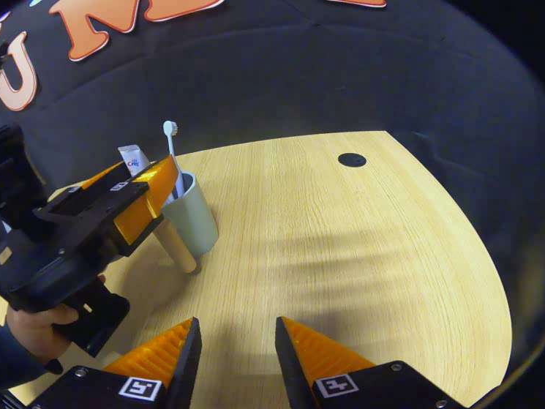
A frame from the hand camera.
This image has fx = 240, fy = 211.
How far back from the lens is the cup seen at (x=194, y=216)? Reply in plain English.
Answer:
Approximately 0.258 meters.
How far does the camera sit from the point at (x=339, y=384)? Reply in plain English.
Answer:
I'd estimate 0.061 meters.
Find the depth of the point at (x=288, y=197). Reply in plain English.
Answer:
Roughly 0.351 meters from the viewpoint.
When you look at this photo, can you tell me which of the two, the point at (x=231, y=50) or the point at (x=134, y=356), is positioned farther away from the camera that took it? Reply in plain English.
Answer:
The point at (x=231, y=50).
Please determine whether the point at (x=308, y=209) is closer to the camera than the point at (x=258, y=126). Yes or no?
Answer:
yes
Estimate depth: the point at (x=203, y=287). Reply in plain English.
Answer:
Its depth is about 0.242 meters.
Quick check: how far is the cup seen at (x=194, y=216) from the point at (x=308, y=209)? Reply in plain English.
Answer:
Just about 0.155 meters.
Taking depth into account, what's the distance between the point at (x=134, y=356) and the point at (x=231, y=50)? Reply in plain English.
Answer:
Roughly 0.483 meters in a straight line.
